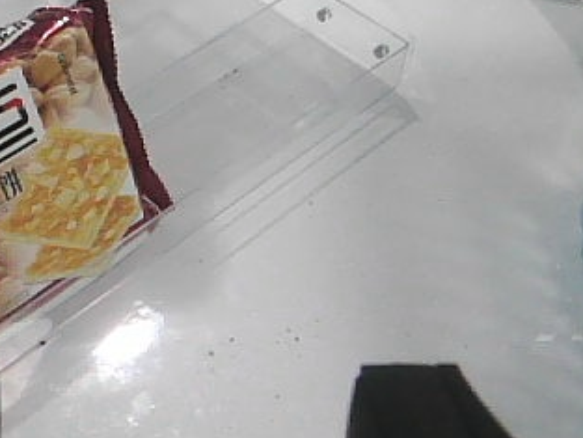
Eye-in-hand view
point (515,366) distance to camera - 43.2 cm
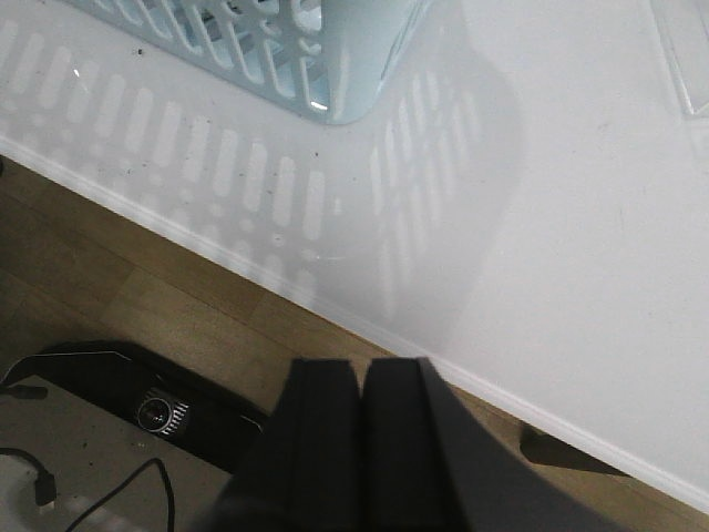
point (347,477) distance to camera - 7.7 cm
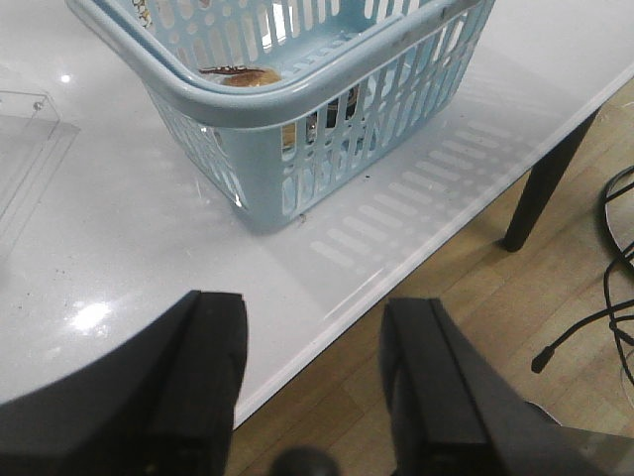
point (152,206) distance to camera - 44.3 cm
